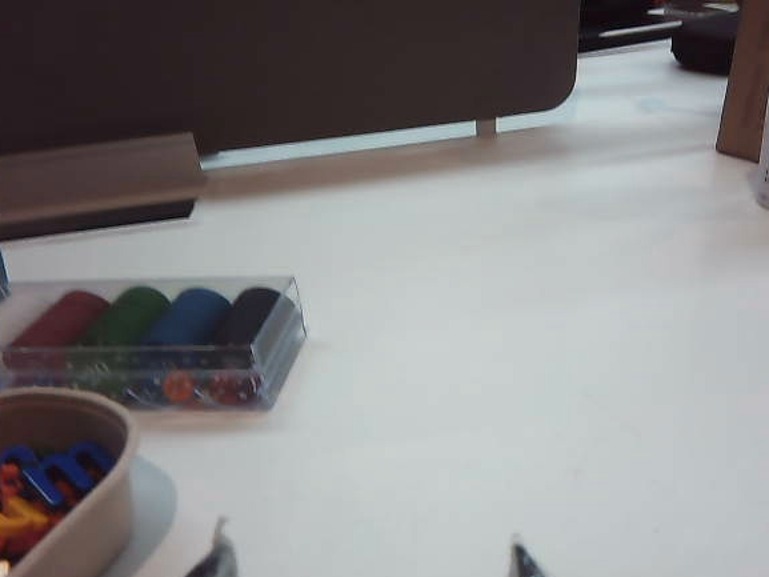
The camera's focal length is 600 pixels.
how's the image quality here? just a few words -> soft, grainy and slightly blurry
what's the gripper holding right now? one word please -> nothing
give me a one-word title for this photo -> tabletop
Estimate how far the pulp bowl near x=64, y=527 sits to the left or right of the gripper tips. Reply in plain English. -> Roughly 12.2 centimeters to the left.
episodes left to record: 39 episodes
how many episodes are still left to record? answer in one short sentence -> there are 39 episodes left to record.
